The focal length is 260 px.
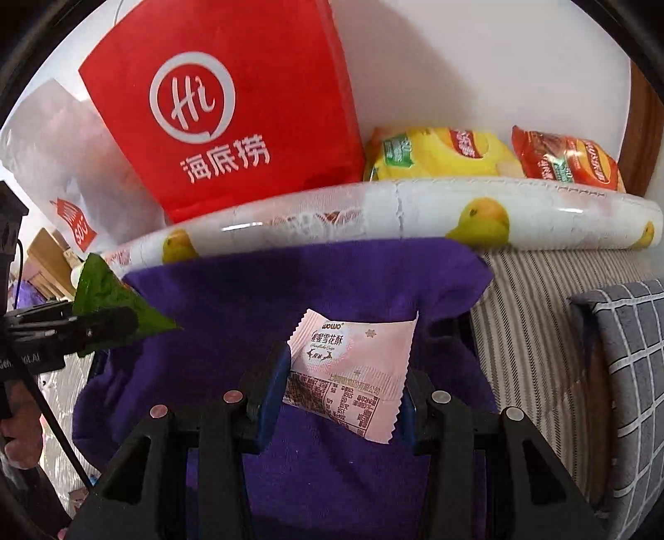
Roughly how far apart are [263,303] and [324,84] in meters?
0.168

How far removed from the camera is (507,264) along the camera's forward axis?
17.9 cm

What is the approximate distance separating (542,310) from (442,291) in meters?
0.100

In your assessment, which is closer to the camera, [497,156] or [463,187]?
[463,187]

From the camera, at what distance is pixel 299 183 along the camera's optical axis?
203 mm

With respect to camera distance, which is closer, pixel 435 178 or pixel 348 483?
pixel 348 483

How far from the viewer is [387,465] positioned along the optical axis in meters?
0.111

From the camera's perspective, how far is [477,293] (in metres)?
0.125

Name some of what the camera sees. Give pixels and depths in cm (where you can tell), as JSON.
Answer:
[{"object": "green foil snack pouch", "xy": [107, 296]}, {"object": "purple fleece cloth", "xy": [249, 291], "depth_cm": 19.3}, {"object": "pink rectangular foil snack packet", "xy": [353, 369], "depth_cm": 9.1}]

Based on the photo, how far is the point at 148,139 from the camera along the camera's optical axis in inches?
6.29

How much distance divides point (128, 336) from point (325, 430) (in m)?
0.140

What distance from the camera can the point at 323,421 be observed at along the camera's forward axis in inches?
5.30

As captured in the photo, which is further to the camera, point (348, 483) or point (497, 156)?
point (497, 156)

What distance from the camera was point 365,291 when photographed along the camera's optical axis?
0.166 meters

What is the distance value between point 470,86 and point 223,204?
307 mm

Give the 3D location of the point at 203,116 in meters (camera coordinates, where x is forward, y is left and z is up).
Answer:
(0.148, 0.104, 0.130)

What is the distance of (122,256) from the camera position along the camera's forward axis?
21.1 centimetres

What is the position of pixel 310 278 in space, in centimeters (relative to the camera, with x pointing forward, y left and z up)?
(17.8, 1.8, 0.3)
